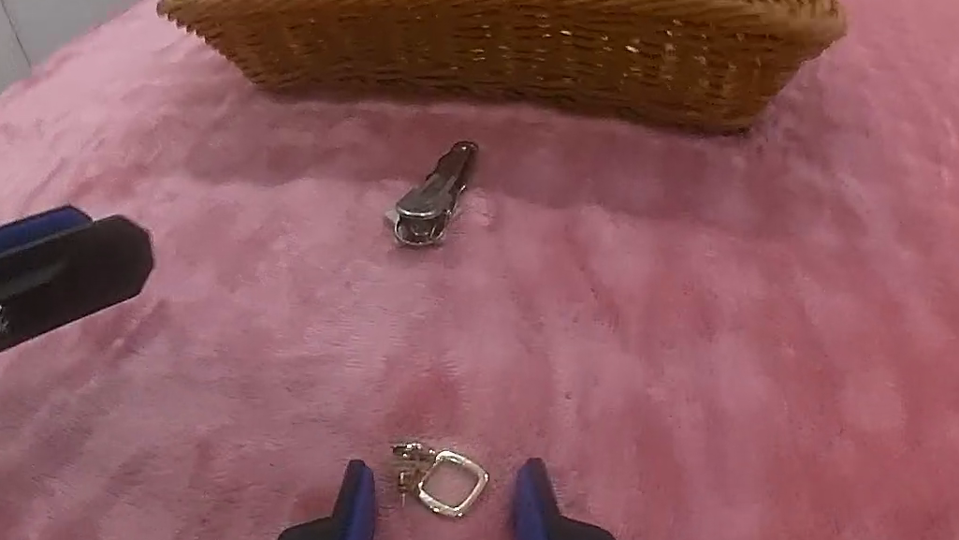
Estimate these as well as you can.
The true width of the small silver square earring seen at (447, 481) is 0.6 inches.
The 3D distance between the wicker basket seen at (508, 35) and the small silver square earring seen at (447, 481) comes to 6.1 inches.
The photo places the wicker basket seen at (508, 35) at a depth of 7.3 inches.
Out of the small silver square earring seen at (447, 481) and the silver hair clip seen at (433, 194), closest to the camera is the small silver square earring.
